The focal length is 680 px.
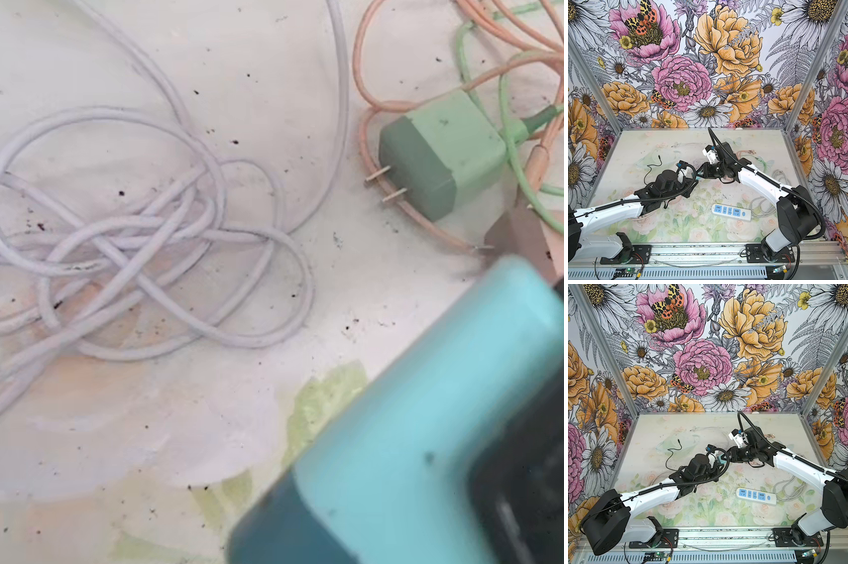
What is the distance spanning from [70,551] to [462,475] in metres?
0.189

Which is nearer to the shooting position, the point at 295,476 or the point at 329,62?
the point at 295,476

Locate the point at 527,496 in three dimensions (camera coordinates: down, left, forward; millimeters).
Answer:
(18, -22, 58)

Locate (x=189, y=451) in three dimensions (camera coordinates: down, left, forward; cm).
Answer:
(5.4, 2.8, 24.5)

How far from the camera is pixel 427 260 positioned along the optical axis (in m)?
0.296

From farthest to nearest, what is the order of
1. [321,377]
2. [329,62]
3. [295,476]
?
[329,62] > [321,377] > [295,476]

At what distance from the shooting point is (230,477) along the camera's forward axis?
241mm

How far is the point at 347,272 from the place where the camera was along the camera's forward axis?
28.8 centimetres

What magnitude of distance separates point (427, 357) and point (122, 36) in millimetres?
299

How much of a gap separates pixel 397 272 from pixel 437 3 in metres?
0.179

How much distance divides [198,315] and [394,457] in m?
0.209

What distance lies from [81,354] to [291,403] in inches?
2.72

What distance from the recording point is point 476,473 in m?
0.060

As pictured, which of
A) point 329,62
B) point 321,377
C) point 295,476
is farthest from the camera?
point 329,62

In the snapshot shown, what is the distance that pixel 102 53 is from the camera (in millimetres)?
332

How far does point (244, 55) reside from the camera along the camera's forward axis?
343 millimetres

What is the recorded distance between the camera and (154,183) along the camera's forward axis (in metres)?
0.301

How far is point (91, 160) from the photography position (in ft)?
0.990

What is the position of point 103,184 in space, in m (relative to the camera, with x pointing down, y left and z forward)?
(-0.034, 0.062, 0.297)

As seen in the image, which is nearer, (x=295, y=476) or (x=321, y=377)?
(x=295, y=476)

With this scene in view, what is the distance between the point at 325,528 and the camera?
0.067 metres

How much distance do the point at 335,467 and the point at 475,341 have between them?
1.8 cm
